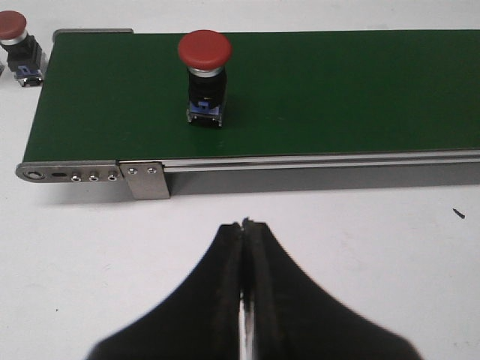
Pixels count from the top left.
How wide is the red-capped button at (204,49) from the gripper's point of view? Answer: It's about 3.9 centimeters across.
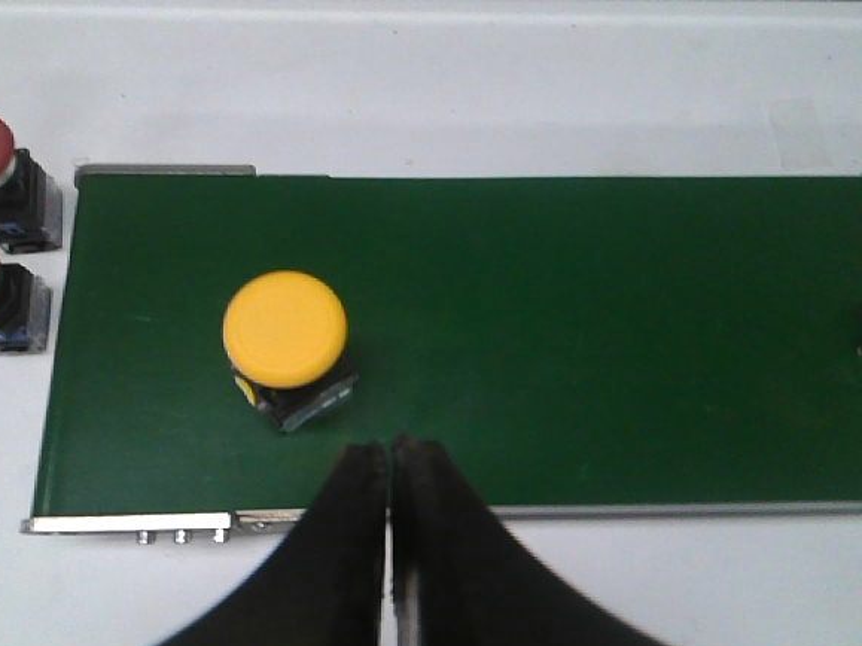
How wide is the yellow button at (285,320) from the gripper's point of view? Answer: It's about 4.2 centimeters across.
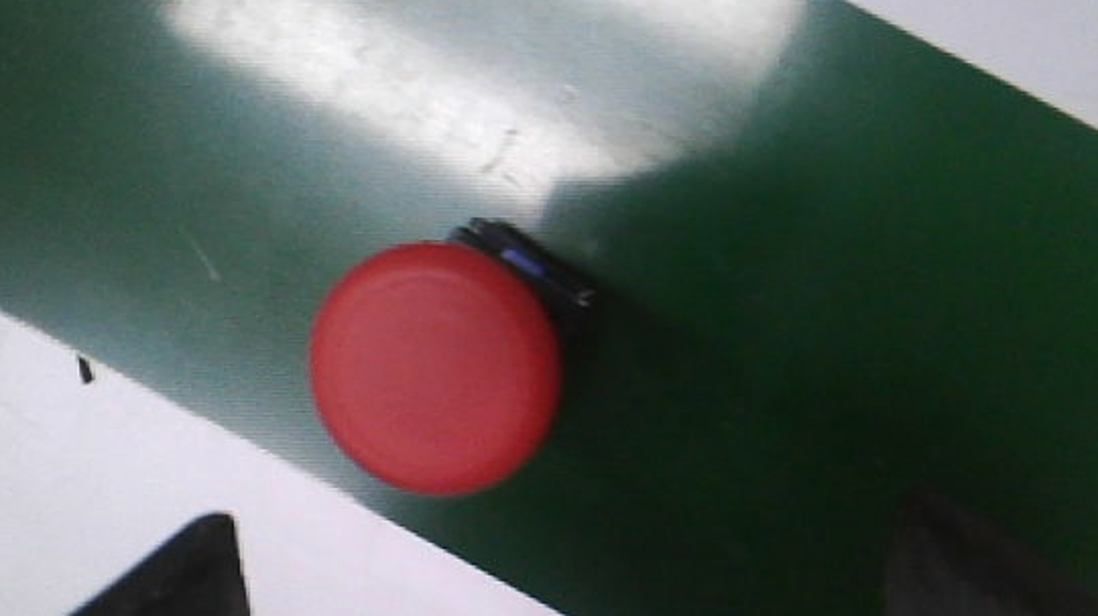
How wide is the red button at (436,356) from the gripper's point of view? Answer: It's about 3.8 centimeters across.
